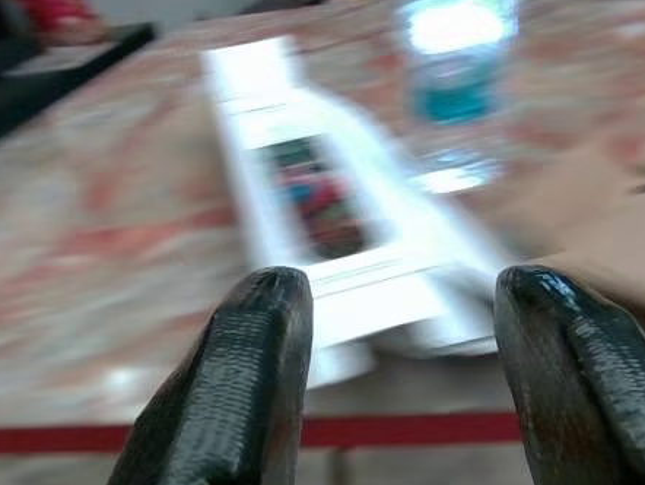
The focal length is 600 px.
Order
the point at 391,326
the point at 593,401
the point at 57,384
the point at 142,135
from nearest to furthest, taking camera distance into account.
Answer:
the point at 593,401 → the point at 391,326 → the point at 57,384 → the point at 142,135

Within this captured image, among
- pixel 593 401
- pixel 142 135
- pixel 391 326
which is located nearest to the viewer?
pixel 593 401

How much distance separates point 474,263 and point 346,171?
0.325 ft

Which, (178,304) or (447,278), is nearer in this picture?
(447,278)

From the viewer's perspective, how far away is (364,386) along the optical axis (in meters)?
0.232

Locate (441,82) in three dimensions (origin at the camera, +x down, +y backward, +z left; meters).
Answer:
(-0.087, -0.320, -0.065)

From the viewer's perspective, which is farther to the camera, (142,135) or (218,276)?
(142,135)

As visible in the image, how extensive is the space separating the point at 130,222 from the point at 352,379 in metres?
0.218

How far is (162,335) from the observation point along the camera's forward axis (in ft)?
0.931

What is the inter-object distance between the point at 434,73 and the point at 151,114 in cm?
35.6

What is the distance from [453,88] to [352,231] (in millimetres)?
113

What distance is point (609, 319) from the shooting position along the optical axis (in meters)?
0.071

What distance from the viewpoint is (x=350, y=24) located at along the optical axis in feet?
2.702

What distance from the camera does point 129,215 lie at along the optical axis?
0.402 metres

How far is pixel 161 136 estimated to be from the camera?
529 millimetres

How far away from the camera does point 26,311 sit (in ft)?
1.063

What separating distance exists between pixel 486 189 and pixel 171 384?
0.993 ft

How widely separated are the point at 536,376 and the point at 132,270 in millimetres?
291

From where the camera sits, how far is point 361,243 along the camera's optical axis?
0.252 metres

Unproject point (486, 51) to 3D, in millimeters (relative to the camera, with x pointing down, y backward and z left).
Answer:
(-101, -309, -87)

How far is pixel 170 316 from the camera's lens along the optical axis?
0.968 feet

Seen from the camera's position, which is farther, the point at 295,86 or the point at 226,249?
the point at 295,86

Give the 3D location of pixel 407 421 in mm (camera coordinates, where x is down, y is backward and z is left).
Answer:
(66, -220, -32)
